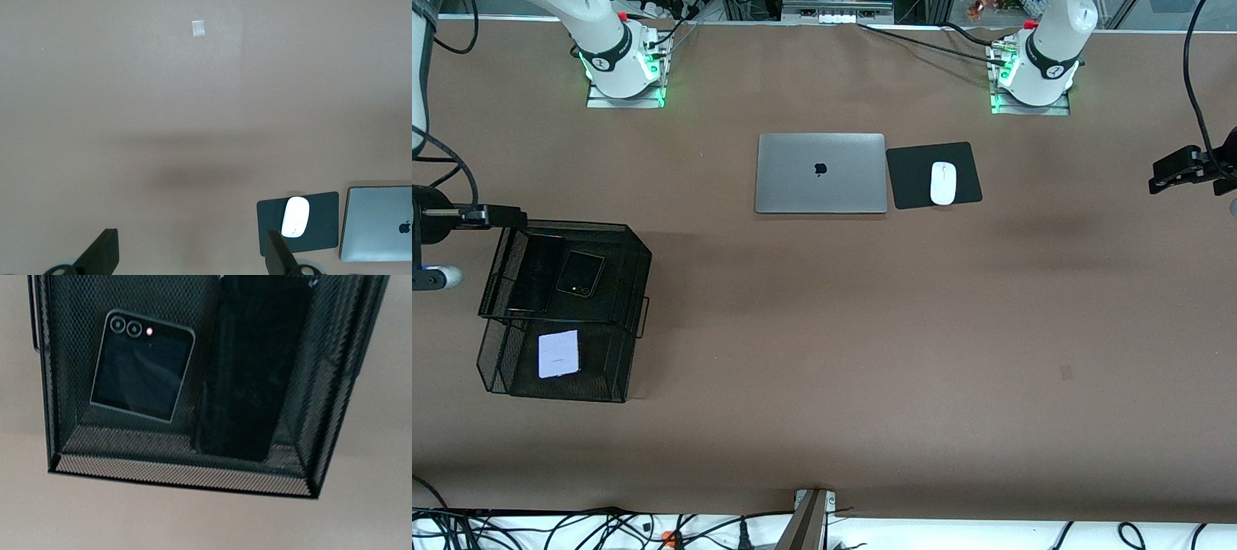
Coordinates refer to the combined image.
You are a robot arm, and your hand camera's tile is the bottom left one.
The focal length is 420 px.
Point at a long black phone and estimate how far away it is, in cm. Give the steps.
Location: (256, 364)
Endpoints: (240, 459), (268, 276)
Apparent size = √((268 - 240)² + (459 - 276)²) = 185 px
True size ≈ 15.3 cm
Distance from the camera = focal length × true size / apparent size = 420 × 15.3 / 185 = 34.7 cm
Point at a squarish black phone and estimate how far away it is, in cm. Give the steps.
Location: (139, 366)
Endpoints: (129, 412), (152, 319)
Apparent size = √((152 - 129)² + (412 - 319)²) = 96 px
True size ≈ 8.2 cm
Distance from the camera = focal length × true size / apparent size = 420 × 8.2 / 96 = 35.9 cm
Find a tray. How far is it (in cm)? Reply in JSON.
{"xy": [185, 470], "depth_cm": 39.0}
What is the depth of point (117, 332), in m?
0.332
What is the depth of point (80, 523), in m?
0.612
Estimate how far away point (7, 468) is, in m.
0.575
